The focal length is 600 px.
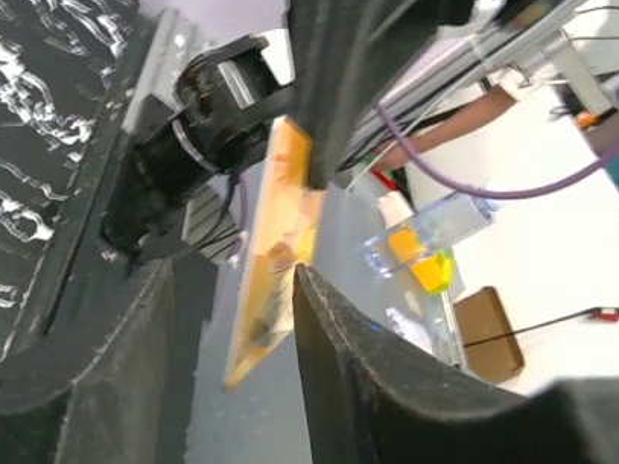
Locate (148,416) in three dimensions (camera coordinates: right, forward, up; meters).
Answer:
(-0.030, 0.111, -0.035)

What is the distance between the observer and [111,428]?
0.079 metres

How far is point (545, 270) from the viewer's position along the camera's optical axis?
2.605 m

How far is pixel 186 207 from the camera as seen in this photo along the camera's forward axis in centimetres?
53.0

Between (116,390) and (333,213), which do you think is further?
(333,213)

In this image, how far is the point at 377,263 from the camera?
79.3 cm

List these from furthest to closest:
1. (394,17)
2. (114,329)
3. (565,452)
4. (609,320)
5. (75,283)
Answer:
(609,320), (75,283), (394,17), (114,329), (565,452)

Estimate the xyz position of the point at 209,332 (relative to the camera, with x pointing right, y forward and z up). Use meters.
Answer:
(-0.081, 0.477, -0.080)

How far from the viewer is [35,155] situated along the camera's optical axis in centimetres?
42.1

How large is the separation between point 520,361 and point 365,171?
1.866m

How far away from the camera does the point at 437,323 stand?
0.848 metres

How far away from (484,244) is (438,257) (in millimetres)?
2035

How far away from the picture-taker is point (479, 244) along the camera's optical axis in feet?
9.278

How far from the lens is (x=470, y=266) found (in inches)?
110.60

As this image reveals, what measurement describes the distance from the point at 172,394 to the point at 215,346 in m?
0.069

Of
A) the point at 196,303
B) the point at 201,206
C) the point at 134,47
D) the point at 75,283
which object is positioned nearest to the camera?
the point at 75,283

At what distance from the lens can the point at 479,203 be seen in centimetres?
72.1

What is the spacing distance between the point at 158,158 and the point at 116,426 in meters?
0.424

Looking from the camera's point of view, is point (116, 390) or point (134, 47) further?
point (134, 47)

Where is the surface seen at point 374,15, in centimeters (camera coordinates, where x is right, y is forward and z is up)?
(1.6, 14.7, 5.3)

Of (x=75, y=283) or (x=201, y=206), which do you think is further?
(x=201, y=206)

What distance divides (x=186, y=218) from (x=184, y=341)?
0.401 ft
